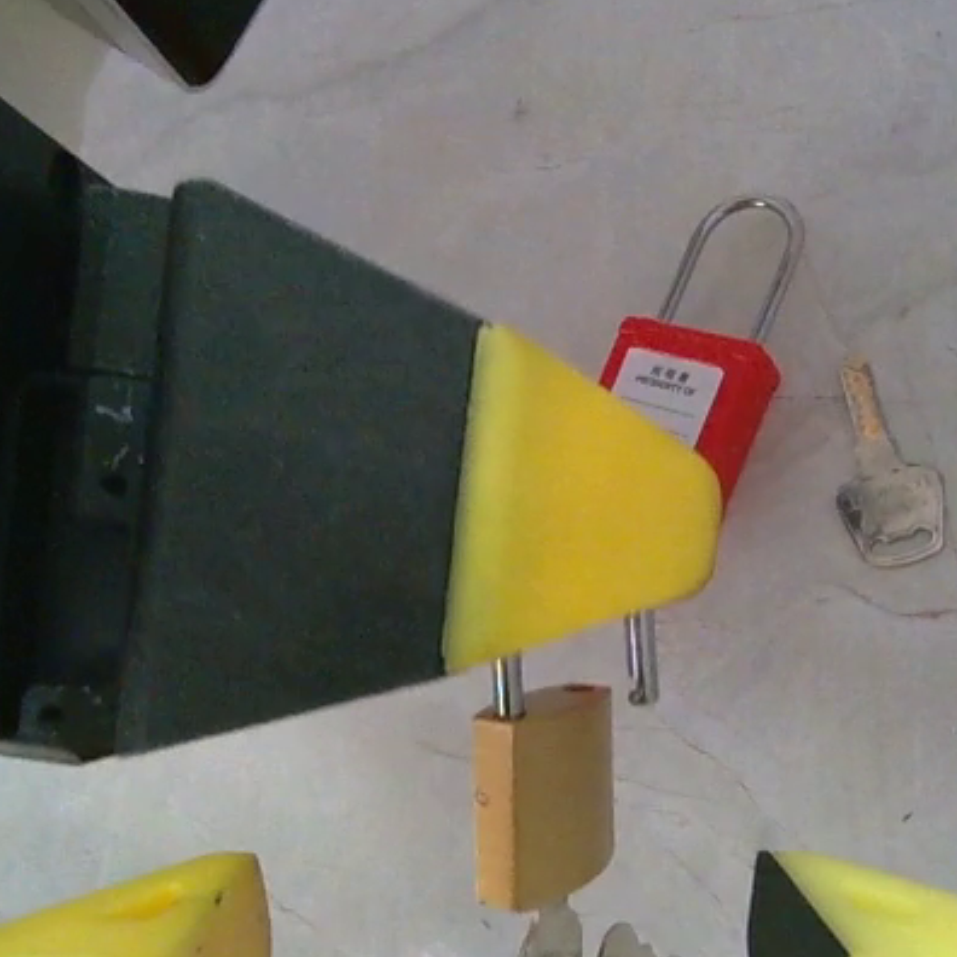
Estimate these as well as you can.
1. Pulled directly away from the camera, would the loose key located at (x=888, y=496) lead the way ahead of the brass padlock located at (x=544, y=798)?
Yes.
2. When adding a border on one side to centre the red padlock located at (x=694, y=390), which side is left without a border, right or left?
Left.
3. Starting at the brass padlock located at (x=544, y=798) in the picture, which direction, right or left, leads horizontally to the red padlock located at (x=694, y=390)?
Right.
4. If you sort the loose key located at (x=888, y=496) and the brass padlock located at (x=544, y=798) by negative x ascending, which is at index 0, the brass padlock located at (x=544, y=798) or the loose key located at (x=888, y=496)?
The loose key.
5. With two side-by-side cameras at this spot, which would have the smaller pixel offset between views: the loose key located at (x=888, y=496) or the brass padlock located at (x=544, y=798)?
The loose key.
